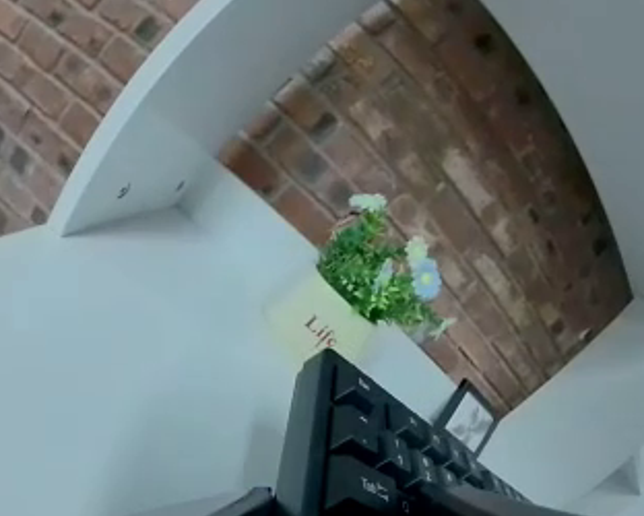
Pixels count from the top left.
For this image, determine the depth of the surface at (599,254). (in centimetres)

54.7 centimetres

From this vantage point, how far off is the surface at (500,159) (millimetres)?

489 millimetres

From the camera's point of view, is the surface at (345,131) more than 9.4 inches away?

yes

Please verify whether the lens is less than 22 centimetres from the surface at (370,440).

yes

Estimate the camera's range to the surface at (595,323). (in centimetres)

58.4 centimetres

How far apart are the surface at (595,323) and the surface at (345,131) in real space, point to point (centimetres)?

70.9 centimetres

